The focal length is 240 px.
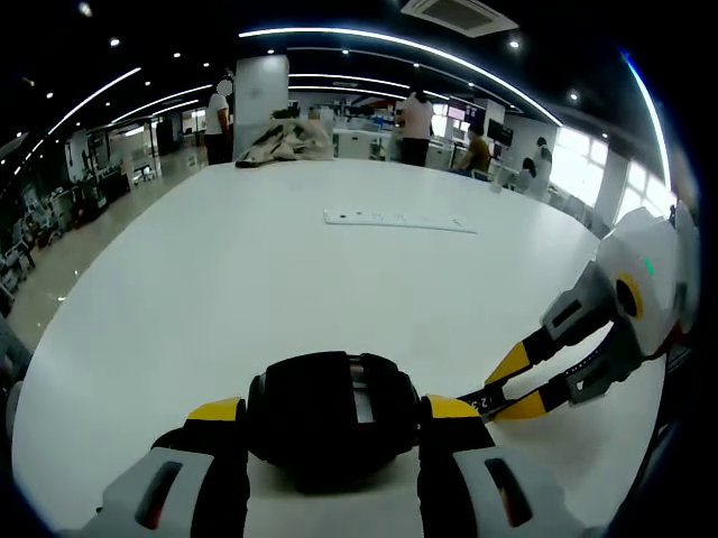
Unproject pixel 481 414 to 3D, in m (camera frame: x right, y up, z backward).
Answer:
(0.107, -0.102, -0.144)

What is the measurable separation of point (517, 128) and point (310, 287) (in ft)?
23.68

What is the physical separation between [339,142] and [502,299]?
2.92 metres

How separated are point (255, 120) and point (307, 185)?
5.28m

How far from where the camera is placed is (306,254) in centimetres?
29.8

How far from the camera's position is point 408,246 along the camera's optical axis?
34.1cm

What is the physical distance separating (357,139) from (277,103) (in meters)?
3.12

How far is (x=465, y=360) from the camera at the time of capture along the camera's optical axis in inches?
7.55

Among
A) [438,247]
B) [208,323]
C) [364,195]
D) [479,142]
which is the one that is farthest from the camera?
[479,142]

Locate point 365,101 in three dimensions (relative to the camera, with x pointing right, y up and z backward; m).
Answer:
(0.509, 4.745, -4.875)

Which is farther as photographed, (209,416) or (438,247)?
(438,247)

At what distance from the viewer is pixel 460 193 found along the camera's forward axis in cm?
64.6

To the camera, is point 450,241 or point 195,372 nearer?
point 195,372

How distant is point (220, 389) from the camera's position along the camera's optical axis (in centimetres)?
15.3

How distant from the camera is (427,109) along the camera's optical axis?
6.904ft

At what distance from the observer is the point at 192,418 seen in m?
0.07

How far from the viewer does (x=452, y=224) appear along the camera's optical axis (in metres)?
0.42

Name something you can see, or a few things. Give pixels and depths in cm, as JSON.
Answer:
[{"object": "black tape measure", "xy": [331, 415], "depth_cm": 7.3}]
